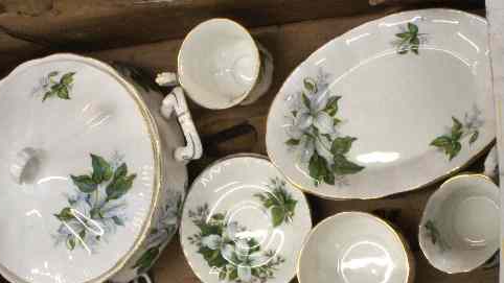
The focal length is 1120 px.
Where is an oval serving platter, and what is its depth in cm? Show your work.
Pixel: (386, 105)
Opposite edges: (273, 162), (488, 55)
Size in pixels = √((488 − 273)² + (162 − 55)²) = 240 px
True size ≈ 21.2 cm
Depth = focal length × true size / size in pixels = 1120 × 21.2 / 240 = 98.9 cm
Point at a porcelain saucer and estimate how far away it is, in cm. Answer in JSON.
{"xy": [244, 227], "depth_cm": 107.6}
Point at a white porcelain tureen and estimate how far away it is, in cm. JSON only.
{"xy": [73, 173], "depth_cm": 101.1}
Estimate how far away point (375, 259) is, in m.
1.014
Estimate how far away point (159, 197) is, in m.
1.002
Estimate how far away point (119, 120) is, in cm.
100.3
